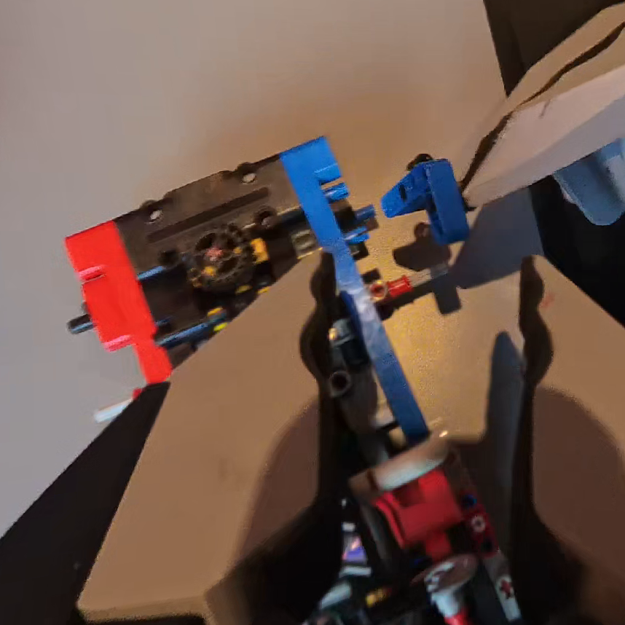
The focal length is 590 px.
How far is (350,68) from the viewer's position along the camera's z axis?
248mm

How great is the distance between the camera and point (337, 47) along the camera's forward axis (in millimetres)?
250

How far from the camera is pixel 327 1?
0.832 feet

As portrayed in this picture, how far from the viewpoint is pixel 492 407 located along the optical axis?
0.718 feet

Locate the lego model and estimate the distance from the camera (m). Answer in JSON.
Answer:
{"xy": [374, 342], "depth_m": 0.178}
